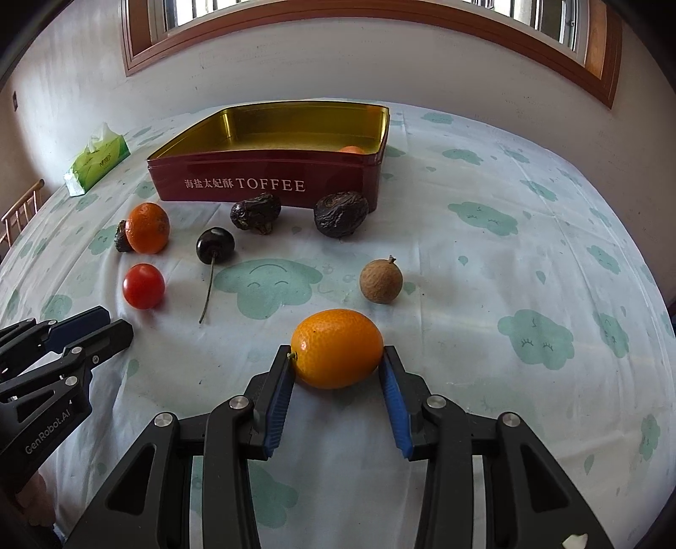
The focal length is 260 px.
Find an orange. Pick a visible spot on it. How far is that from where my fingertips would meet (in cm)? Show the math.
Where the fingertips would meet: at (339, 358), depth ≈ 12.9 cm
Orange: at (336, 346), depth ≈ 10.2 cm
Forward = object depth − fingertip depth = 10.2 − 12.9 = -2.7 cm
Right of the fingertips ≈ -0.1 cm
Down from the fingertips ≈ -1.3 cm
Total distance = √(forward² + right² + down²) = √((-2.7)² + (-0.1)² + (-1.3)²) = 3.0 cm
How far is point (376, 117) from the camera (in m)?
0.27
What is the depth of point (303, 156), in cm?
17.0
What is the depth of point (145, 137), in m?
0.42
